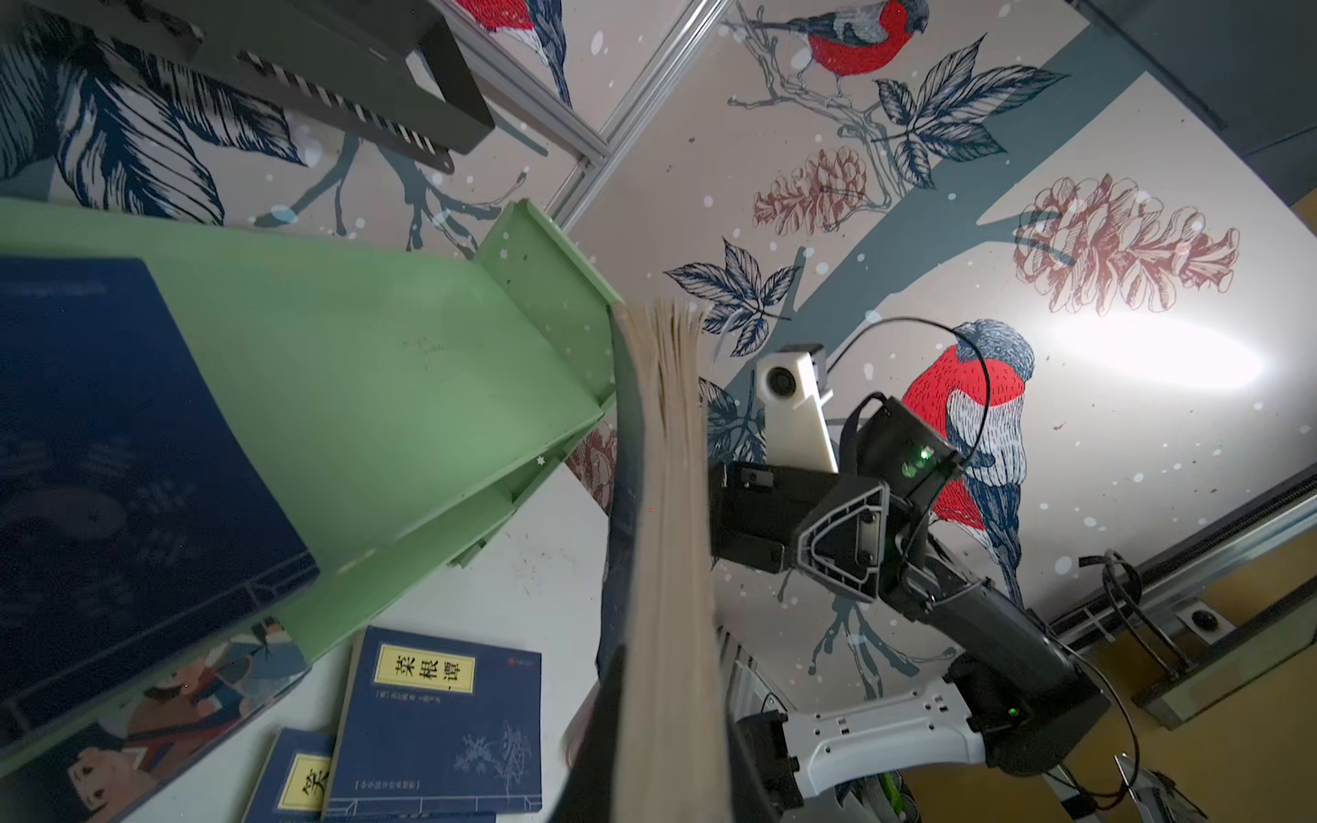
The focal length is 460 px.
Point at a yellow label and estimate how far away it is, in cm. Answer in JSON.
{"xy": [405, 666], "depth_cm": 41.9}
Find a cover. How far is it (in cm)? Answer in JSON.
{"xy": [153, 546], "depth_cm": 14.1}
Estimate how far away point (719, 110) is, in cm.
74.1
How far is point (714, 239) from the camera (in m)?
0.77
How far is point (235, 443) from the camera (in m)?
0.17
